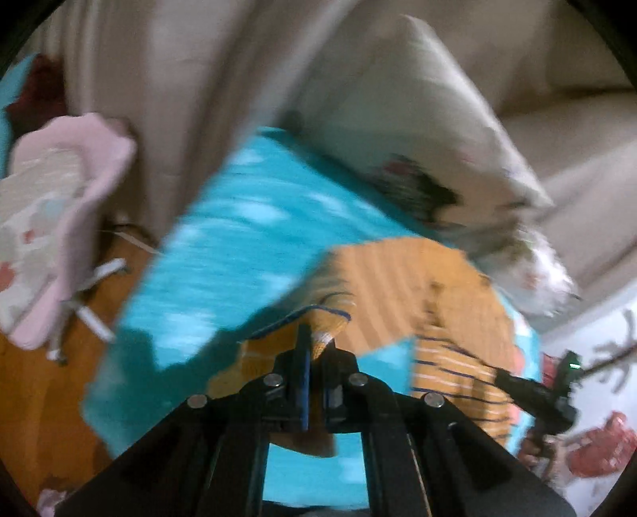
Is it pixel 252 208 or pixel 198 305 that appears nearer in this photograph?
pixel 198 305

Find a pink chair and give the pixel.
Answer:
[81, 228]

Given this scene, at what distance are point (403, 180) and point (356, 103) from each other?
5.92 inches

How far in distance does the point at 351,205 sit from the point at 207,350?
281 mm

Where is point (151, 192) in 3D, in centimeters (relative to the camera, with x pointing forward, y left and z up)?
(59.1, 49.3, 22.3)

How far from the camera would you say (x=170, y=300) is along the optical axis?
196mm

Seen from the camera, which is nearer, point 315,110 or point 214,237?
point 214,237

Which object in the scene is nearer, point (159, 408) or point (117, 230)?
point (159, 408)

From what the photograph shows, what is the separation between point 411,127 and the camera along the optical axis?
11.17 inches

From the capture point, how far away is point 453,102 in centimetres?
22.0

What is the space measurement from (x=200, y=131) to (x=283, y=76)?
0.217 m

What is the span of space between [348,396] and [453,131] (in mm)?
338

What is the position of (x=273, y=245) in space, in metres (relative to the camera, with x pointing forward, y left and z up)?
(0.272, 0.047, 0.024)

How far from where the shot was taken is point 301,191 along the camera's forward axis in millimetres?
321

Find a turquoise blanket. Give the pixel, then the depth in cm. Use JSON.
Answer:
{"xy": [239, 254], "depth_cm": 24.8}

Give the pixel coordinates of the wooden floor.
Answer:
(36, 389)

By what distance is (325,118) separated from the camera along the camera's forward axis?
1.112 ft

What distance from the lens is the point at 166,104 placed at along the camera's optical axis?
0.345m

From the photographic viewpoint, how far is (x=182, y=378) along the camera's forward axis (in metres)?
0.174

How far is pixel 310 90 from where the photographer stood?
30.2cm
